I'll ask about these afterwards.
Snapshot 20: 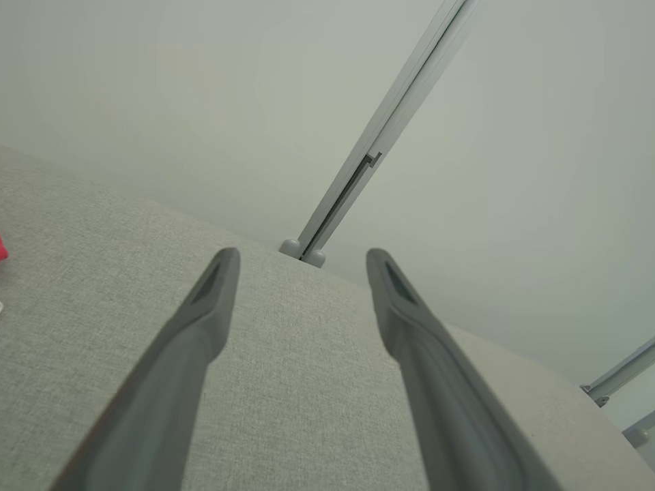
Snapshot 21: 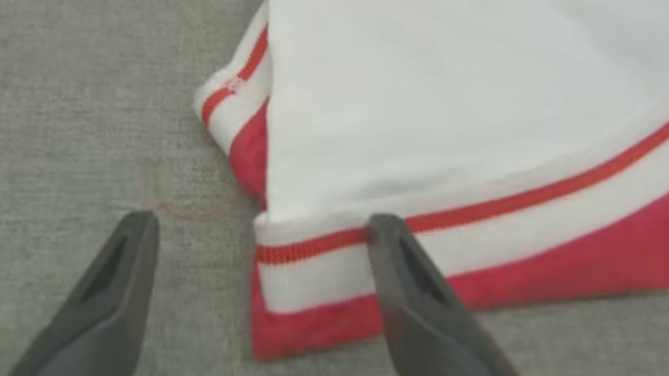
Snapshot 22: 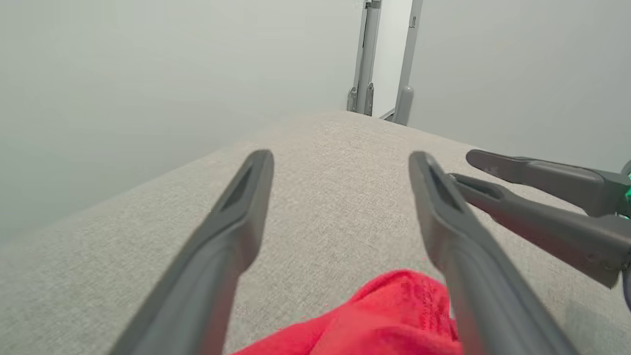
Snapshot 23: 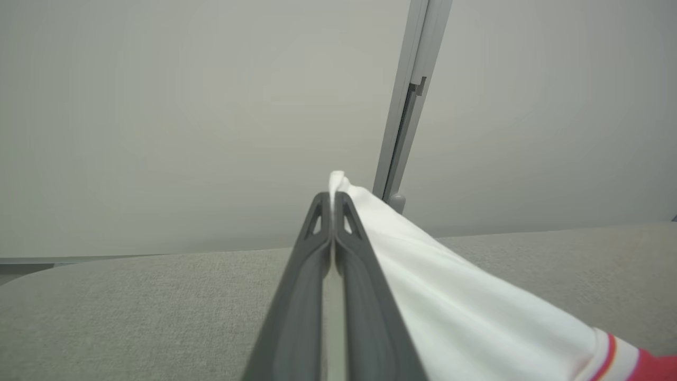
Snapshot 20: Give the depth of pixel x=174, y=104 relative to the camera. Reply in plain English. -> Approximately 60.2 cm.
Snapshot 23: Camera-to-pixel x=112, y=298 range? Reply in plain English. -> About 21.6 cm from the camera.
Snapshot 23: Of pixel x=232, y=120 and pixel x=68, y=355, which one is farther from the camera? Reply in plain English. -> Pixel x=232, y=120 is more distant.
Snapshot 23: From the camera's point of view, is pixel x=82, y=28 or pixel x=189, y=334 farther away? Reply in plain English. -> That's pixel x=82, y=28.
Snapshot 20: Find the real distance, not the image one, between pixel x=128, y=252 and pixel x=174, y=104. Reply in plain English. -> It's about 42.0 cm.
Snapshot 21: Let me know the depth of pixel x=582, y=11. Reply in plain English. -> 15.6 cm or so.
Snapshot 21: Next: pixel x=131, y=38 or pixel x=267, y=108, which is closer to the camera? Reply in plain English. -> pixel x=267, y=108
